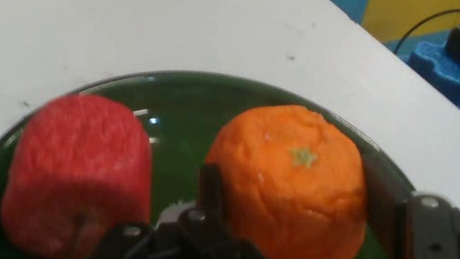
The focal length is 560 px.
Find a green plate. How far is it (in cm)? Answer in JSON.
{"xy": [179, 108], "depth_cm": 34.7}
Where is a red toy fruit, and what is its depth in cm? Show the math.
Location: (77, 172)
Opposite edges: (11, 163), (150, 197)
Span in pixels = √((150 − 11)² + (197 − 163)²) = 143 px
Physical span ≈ 6.4 cm
Distance from the camera = focal length × physical span ÷ span in pixels = 560 × 6.4 ÷ 143 = 25.1 cm
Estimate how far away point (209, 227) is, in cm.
13.4
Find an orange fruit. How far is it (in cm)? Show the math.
Location: (288, 182)
Opposite edges: (225, 193), (365, 188)
Span in pixels = √((365 − 225)² + (193 − 188)²) = 140 px
Physical span ≈ 4.3 cm
Distance from the camera = focal length × physical span ÷ span in pixels = 560 × 4.3 ÷ 140 = 17.2 cm
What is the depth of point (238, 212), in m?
0.17
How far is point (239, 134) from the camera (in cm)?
18.5
